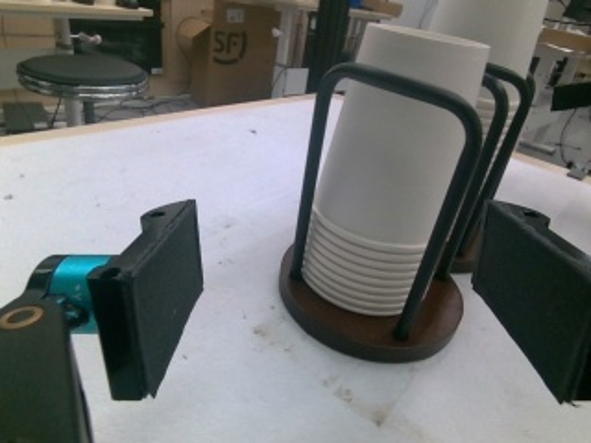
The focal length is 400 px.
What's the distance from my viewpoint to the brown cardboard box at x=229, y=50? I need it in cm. 246.5
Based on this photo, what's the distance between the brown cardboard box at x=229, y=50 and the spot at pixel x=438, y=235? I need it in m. 2.575
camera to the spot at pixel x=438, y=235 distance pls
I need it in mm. 162
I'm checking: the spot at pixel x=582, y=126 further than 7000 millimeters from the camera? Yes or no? No
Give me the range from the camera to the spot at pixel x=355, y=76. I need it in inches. 6.0
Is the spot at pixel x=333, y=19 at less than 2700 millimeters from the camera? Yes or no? Yes
